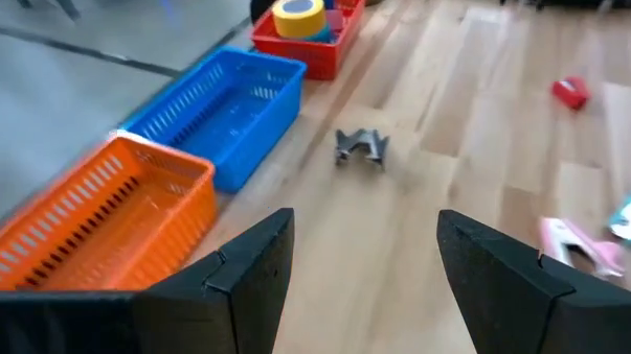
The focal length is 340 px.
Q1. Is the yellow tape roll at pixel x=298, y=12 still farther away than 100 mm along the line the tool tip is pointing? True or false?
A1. true

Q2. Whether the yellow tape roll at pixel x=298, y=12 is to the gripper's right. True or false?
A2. false

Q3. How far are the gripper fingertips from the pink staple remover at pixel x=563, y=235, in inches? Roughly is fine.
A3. Approximately 9 in.

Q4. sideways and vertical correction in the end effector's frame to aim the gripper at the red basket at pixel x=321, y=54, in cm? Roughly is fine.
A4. It's 3 cm to the left and 5 cm up in the gripper's frame.

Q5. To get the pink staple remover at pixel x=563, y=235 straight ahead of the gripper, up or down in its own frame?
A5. It's down in the gripper's frame.

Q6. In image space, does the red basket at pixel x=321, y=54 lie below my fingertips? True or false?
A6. False.

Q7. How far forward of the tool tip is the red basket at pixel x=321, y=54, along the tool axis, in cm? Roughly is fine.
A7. 32 cm along the approach axis.

